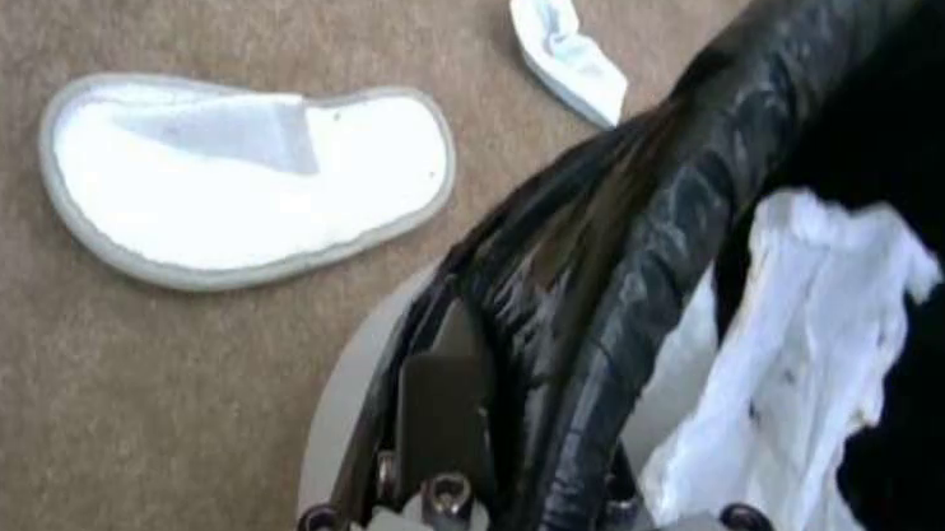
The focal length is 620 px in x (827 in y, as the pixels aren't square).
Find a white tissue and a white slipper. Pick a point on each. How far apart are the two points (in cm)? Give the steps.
White tissue: at (567, 60), depth ~ 57.9 cm
White slipper: at (201, 187), depth ~ 35.1 cm
Gap in the image plane ~ 29.0 cm
Depth gap = 57.9 - 35.1 = 22.8 cm
Distance = sqrt(gap in the image plane**2 + depth gap**2) = sqrt(29.0**2 + 22.8**2) = 36.9 cm
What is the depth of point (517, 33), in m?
0.541
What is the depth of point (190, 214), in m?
0.347
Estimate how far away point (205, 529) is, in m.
0.328
